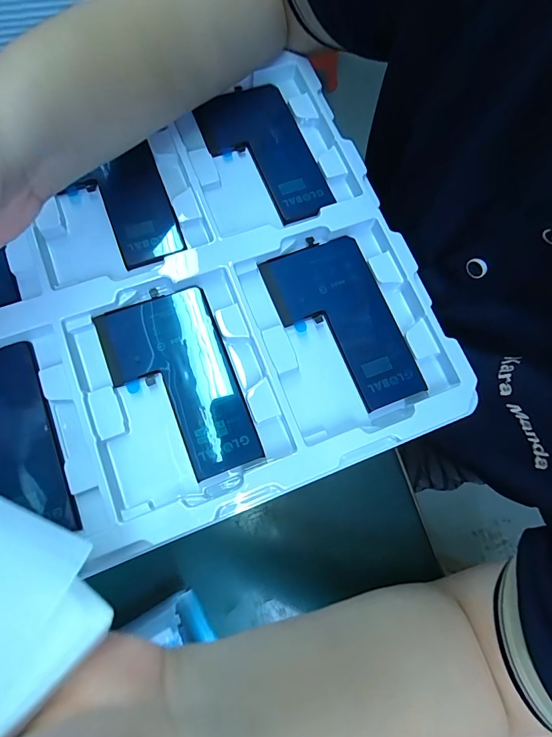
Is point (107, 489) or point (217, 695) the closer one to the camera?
point (217, 695)

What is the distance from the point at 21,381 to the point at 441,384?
0.27 m

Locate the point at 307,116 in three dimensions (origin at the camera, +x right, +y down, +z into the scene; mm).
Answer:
(22, -177, 272)

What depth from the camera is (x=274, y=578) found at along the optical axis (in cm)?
30.9

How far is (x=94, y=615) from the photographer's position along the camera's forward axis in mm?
129

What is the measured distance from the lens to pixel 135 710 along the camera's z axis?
0.381 feet

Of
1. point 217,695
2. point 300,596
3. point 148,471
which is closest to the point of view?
point 217,695

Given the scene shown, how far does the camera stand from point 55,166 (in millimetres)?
186

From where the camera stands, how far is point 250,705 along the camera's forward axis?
5.45 inches

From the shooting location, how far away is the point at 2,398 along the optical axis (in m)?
0.25

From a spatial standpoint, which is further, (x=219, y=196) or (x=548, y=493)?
(x=219, y=196)

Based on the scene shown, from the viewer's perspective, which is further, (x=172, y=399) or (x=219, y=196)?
(x=219, y=196)

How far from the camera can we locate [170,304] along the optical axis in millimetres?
230

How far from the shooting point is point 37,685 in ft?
0.38

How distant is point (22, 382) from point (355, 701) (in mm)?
263

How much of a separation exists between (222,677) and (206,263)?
20.0 centimetres

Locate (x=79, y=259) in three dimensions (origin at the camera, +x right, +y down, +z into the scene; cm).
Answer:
(-12.3, -6.8, 24.2)

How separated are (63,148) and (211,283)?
0.10m

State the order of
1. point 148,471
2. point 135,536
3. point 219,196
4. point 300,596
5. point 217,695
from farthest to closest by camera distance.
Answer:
point 300,596, point 219,196, point 148,471, point 135,536, point 217,695

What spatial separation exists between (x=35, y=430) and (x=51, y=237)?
137mm

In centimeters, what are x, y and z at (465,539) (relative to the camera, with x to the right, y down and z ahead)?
(47.3, 42.6, 96.3)

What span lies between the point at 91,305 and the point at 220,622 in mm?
248

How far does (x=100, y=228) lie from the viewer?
0.25 meters
